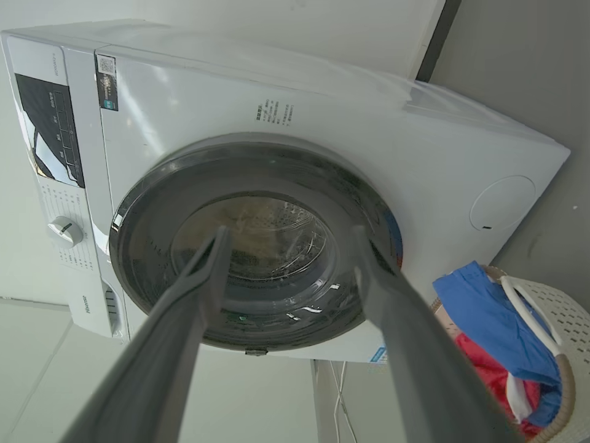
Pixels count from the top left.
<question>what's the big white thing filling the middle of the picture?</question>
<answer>it's a front-loading washing machine, seen turned on its side.</answer>
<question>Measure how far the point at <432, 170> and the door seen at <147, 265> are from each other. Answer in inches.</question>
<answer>19.1 in or so.</answer>
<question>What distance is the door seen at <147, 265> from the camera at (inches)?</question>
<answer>It's about 20.0 in away.</answer>
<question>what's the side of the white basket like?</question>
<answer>it's dotted with lots of small holes.</answer>
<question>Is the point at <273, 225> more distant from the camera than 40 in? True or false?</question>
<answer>false</answer>
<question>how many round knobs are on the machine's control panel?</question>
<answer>there's one round knob on the panel.</answer>
